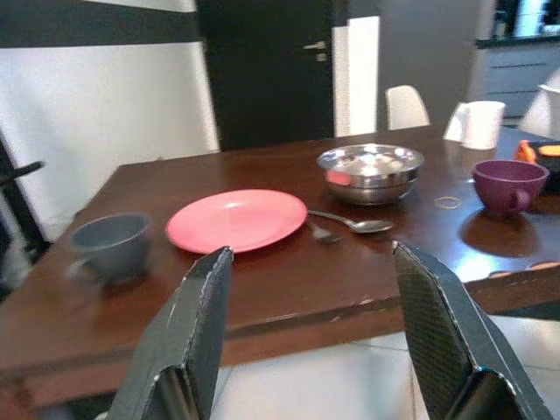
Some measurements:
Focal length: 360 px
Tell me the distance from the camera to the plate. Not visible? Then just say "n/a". about 57.2 centimeters
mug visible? yep
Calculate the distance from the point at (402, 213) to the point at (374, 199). about 4.8 centimeters
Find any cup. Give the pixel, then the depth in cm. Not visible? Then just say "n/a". (111, 247), 40.4 centimeters
